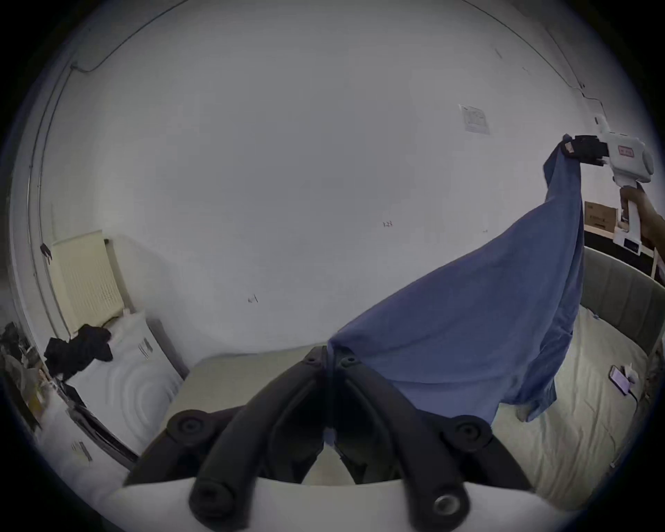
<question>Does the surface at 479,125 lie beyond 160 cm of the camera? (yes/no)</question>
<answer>no</answer>
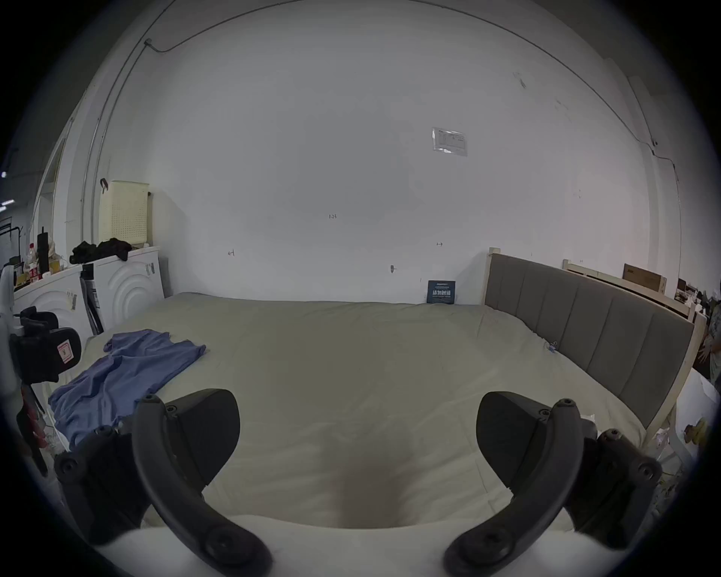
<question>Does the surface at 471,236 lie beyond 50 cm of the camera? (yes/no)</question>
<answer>yes</answer>
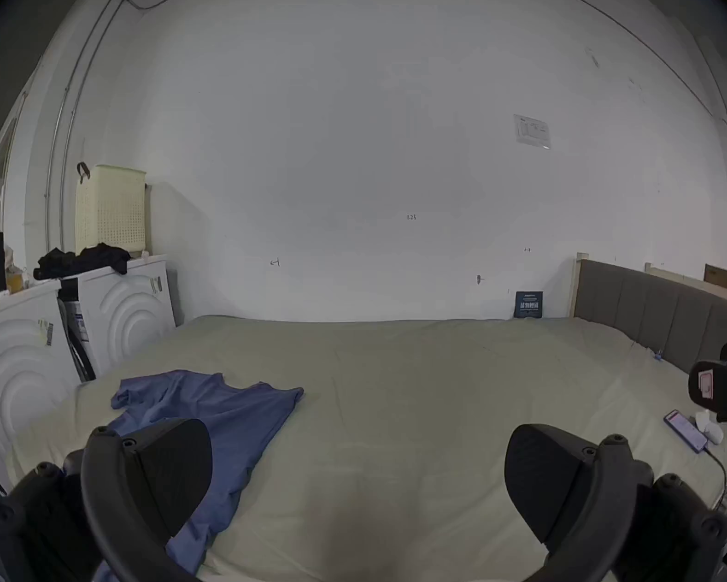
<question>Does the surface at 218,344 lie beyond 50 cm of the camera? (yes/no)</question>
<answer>yes</answer>
